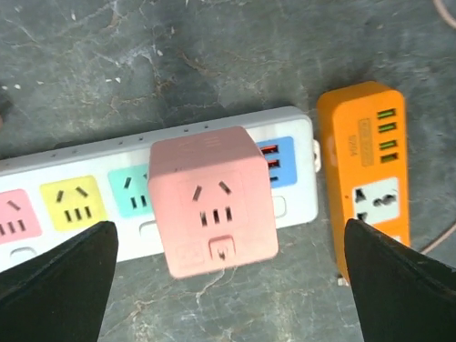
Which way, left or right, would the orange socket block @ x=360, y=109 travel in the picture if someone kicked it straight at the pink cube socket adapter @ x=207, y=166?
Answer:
left
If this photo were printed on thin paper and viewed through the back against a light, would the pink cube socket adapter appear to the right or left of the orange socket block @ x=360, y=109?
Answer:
right
